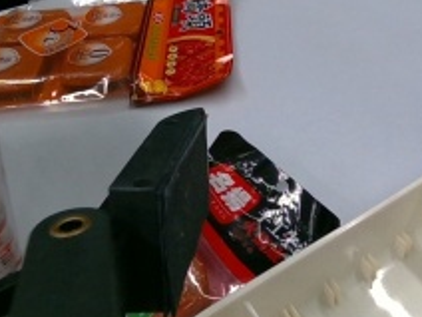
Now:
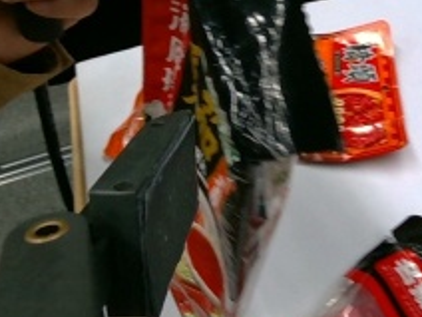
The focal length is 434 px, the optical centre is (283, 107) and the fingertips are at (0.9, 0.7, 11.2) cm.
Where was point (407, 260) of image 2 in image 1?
[221, 172]
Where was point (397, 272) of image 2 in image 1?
[210, 183]
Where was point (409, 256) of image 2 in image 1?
[224, 169]
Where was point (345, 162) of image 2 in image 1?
[175, 100]
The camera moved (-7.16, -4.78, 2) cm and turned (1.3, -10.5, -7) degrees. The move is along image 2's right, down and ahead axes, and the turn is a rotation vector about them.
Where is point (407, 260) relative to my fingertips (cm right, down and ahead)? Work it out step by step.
Match in image 1: (221, 172)
Lens distortion: small
With the camera's turn undone = (221, 172) rotated by (-1.3, 10.5, 7) degrees = (293, 178)
Parallax in x = 293 - 407 = -114 px
Pixels from centre = 293 - 283 = 10 px
Depth = (focal length · move right - pixels from centre · move ahead) / parallax = (434 · (-7.16) - 10 · 2) / (-114) = (-3107.44 - 20) / (-114) = -3127.44 / (-114) = 27.4 cm
Right of the camera = (x - centre x) · depth / focal length = (407 - 283) · 27.4 / 434 = 7.8 cm
Down from the camera = (y - centre y) · depth / focal length = (260 - 107) · 27.4 / 434 = 9.7 cm
Offset = (right, down, depth) - fingertips = (7.8, 9.7, 27.4) - (0.9, 0.7, 11.2) = (6.9, 9.0, 16.2) cm
Between the fingers? no
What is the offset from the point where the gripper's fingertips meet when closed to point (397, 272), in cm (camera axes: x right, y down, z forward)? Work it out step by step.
Match in image 1: (210, 183)
Lens distortion: small
With the camera's turn undone = (210, 183) rotated by (-1.3, 10.5, 7) degrees = (281, 187)
Parallax in x = 281 - 397 = -116 px
Pixels from centre = 281 - 283 = -2 px
Depth = (focal length · move right - pixels from centre · move ahead) / parallax = (434 · (-7.16) - (-2) · 2) / (-116) = (-3107.44 - (-4)) / (-116) = -3103.44 / (-116) = 26.8 cm
Right of the camera = (x - centre x) · depth / focal length = (397 - 283) · 26.8 / 434 = 7.0 cm
Down from the camera = (y - centre y) · depth / focal length = (272 - 107) · 26.8 / 434 = 10.2 cm
Offset = (right, down, depth) - fingertips = (7.0, 10.2, 26.8) - (0.9, 0.7, 11.2) = (6.1, 9.5, 15.6) cm
Between the fingers? no
